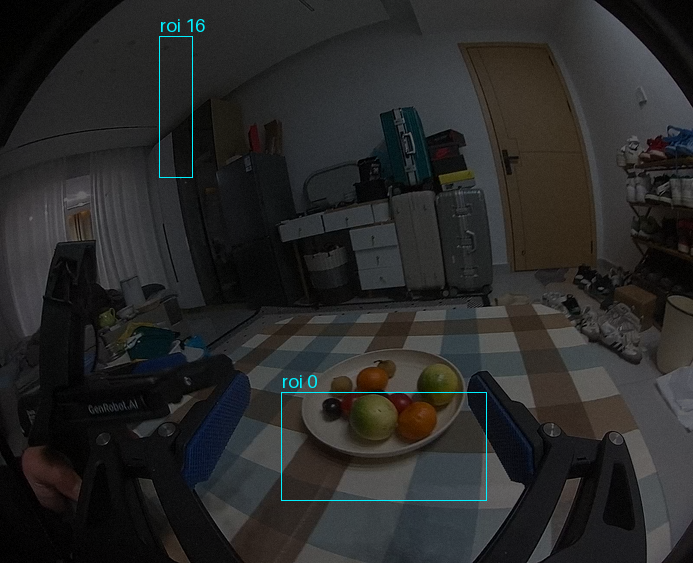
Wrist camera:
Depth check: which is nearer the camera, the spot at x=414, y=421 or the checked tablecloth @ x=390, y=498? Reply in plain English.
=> Closer: the checked tablecloth @ x=390, y=498
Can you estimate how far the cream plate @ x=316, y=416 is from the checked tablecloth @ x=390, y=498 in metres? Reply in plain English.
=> Around 0.14m, point to point.
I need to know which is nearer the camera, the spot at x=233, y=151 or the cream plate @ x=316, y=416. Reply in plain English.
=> The closer one is the cream plate @ x=316, y=416.
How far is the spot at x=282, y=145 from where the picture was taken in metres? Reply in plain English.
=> About 2.32m from the camera.
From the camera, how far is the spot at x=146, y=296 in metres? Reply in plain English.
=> Maybe 1.50m.
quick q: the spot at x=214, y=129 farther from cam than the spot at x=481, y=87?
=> Yes.
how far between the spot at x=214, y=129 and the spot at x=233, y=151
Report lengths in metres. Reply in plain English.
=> They're about 0.35m apart.
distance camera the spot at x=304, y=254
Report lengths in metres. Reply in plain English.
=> Its depth is about 2.33m.
